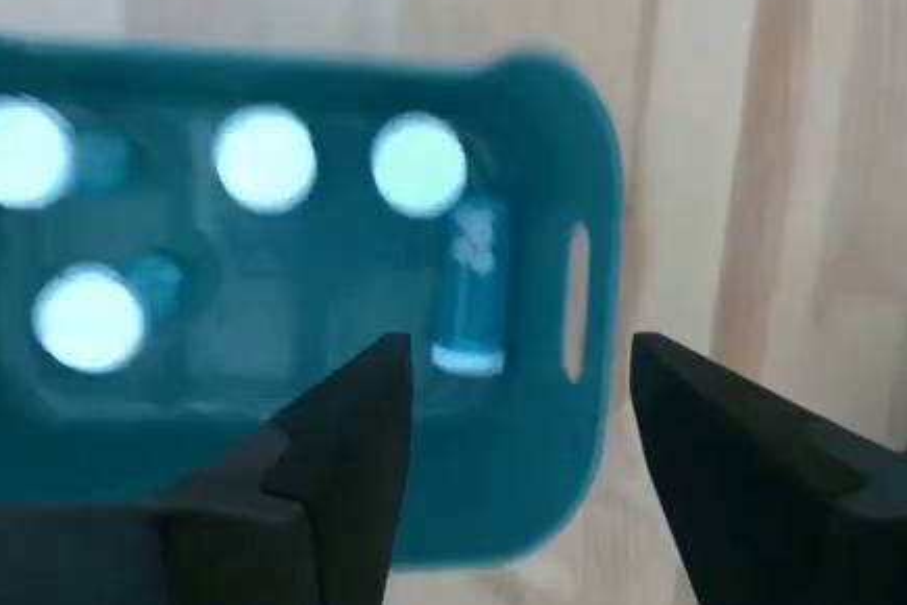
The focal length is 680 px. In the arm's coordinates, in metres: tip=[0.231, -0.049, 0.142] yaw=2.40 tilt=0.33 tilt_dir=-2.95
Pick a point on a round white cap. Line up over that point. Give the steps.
Round white cap: at (11, 136)
Going straight down, the gripper lands at: (412, 266)
Gap right in the image ≈ -0.110 m
Gap up in the image ≈ 0.042 m
Image right, in the arm's axes = (cos(yaw), sin(yaw)) = (cos(2.40), sin(2.40)) = (-0.737, 0.675)
Image up, in the arm's axes = (-sin(yaw), cos(yaw)) = (-0.675, -0.737)
Move = gap right × image right + gap up × image up = -0.110 × (-0.737, 0.675) + 0.042 × (-0.675, -0.737) = (0.053, -0.105) m
Goal = tip + move = (0.231, -0.049) + (0.053, -0.105) = (0.284, -0.154) m
Length of the move = √(0.053² + (-0.105)²) = 0.118 m
Lined up already (within 0.02 m)? 0.118 ≥ 0.02, so no
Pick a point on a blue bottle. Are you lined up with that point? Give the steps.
Blue bottle: at (466, 345)
Going straight down, the gripper lands at: (412, 266)
Gap right in the image ≈ 0.016 m
Gap up in the image ≈ -0.026 m
Image right, in the arm's axes = (cos(yaw), sin(yaw)) = (cos(2.40), sin(2.40)) = (-0.737, 0.675)
Image up, in the arm's axes = (-sin(yaw), cos(yaw)) = (-0.675, -0.737)
Move = gap right × image right + gap up × image up = 0.016 × (-0.737, 0.675) + (-0.026) × (-0.675, -0.737) = (0.006, 0.030) m
Goal = tip + move = (0.231, -0.049) + (0.006, 0.030) = (0.237, -0.019) m
Length of the move = √(0.006² + 0.030²) = 0.031 m
Lined up (within 0.02 m)? 0.031 ≥ 0.02, so no
